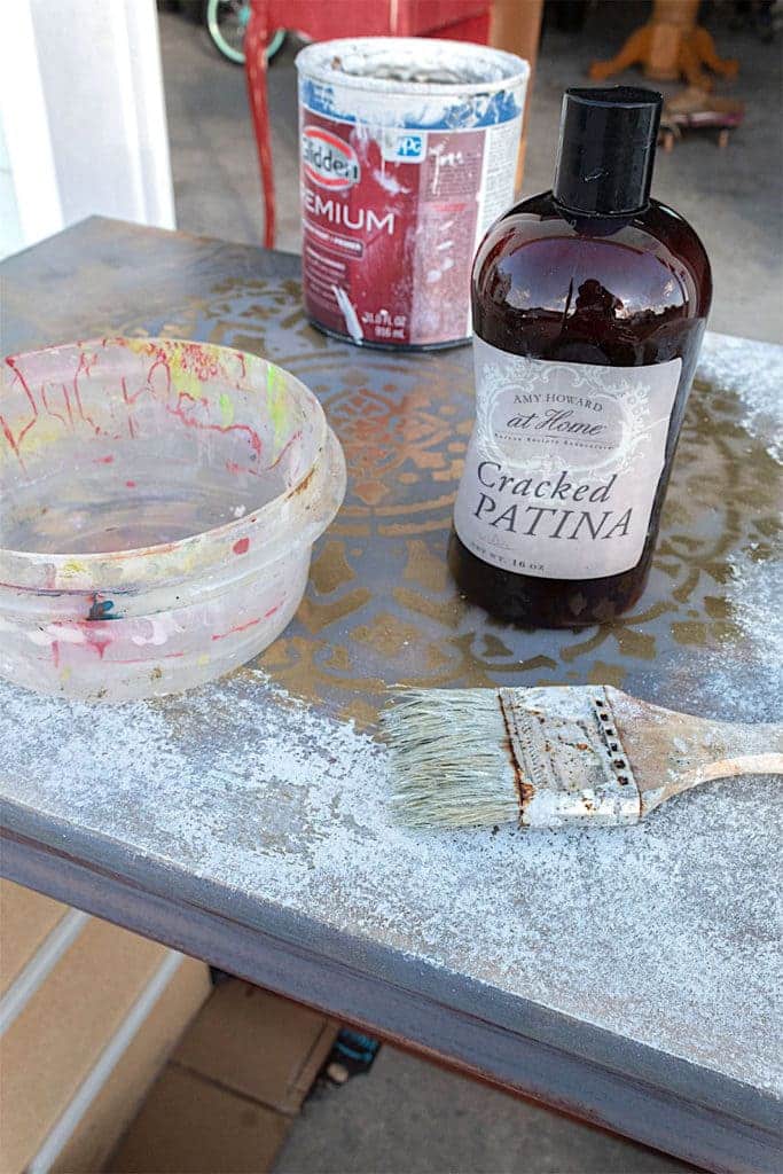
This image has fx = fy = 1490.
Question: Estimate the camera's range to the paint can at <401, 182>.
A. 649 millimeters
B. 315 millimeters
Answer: A

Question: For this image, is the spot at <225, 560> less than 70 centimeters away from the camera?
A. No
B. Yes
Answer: B

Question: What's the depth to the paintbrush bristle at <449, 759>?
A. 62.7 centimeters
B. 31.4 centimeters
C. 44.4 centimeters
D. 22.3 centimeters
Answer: C

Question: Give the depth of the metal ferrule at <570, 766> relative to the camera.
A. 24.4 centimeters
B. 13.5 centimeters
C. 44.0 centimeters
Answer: C

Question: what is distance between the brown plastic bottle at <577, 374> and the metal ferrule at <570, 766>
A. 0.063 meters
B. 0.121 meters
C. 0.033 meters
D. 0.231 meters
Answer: B

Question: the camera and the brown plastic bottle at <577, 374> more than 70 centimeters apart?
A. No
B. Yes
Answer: A

